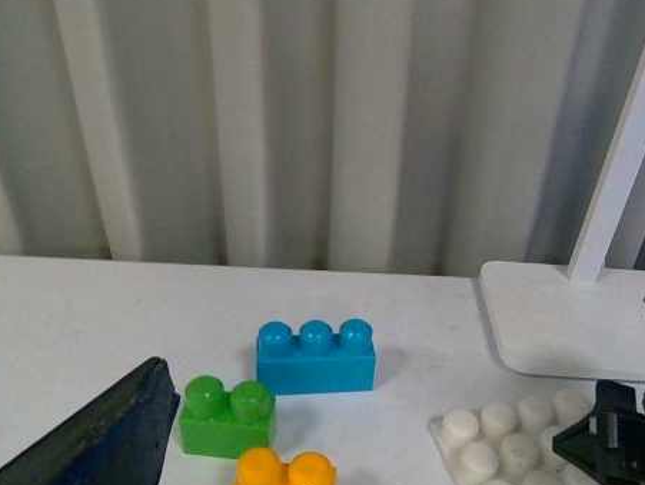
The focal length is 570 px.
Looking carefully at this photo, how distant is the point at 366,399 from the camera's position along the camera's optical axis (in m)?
0.473

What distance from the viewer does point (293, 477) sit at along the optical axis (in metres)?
0.339

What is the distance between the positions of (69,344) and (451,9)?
0.486 metres

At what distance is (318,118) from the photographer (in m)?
0.634

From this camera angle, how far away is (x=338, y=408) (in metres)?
0.462

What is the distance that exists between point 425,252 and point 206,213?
0.274 meters

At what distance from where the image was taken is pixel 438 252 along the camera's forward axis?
716 millimetres

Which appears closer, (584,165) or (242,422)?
(242,422)

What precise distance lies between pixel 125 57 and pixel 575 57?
17.76 inches

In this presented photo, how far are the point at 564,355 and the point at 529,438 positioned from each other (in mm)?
114

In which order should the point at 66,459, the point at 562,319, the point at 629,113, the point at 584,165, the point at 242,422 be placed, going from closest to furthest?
the point at 66,459, the point at 242,422, the point at 629,113, the point at 562,319, the point at 584,165

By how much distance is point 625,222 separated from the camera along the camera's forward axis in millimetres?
628

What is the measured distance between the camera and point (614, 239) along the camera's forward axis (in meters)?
0.643

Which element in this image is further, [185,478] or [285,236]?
[285,236]

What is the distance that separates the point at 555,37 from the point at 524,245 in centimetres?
23.1

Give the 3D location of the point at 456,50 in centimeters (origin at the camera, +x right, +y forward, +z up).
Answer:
(13.9, 59.0, 19.6)

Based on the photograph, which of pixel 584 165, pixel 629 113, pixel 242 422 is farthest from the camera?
pixel 584 165

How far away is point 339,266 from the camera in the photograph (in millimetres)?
698

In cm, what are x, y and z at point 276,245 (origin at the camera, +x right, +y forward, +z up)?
(-5.4, 69.4, -0.4)

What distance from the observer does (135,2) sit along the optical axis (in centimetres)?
57.0

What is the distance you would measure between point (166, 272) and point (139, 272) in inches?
1.14

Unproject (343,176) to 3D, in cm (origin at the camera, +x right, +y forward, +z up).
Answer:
(2.4, 63.3, 7.2)

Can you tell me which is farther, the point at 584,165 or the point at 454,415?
the point at 584,165
